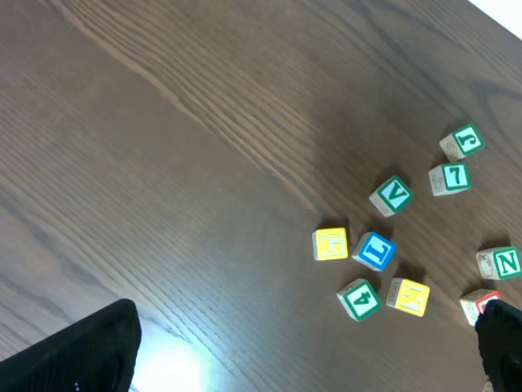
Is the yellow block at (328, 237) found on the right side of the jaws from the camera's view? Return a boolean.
True
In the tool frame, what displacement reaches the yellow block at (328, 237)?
0.023 m right, 0.120 m down and 0.228 m forward
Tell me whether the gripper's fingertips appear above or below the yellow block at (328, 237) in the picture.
Below
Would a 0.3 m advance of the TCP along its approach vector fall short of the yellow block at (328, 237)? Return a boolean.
False
